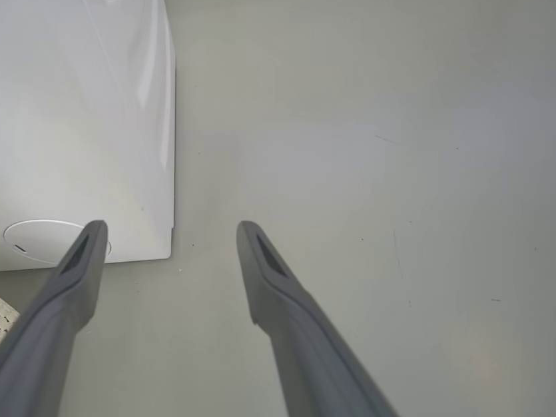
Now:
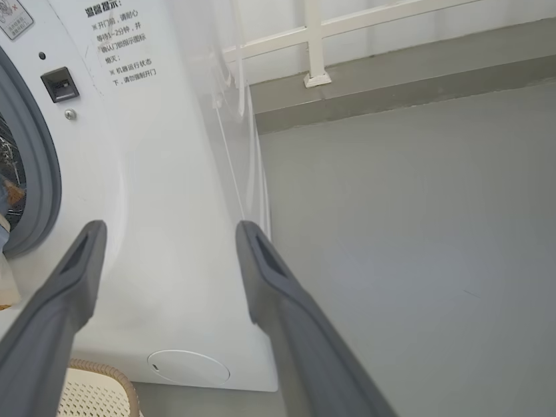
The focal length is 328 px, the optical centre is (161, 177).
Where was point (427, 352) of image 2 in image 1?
[334, 197]
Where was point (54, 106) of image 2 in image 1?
out of view
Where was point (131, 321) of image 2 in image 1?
out of view
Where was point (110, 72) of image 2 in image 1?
out of view
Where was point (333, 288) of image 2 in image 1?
[239, 144]
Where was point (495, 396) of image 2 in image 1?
[402, 235]
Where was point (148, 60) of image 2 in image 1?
out of view
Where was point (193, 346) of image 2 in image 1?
[48, 210]
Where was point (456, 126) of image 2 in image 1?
out of view
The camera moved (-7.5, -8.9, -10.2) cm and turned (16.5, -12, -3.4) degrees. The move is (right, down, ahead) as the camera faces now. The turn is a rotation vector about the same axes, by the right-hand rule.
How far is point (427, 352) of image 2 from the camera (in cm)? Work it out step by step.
Same point in image 1: (334, 197)
Lens distortion: too large to triangulate
Estimated depth ≈ 40.8 cm
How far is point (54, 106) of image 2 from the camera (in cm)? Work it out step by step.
Same point in image 1: out of view, so can't triangulate
Estimated depth ≈ 24.1 cm
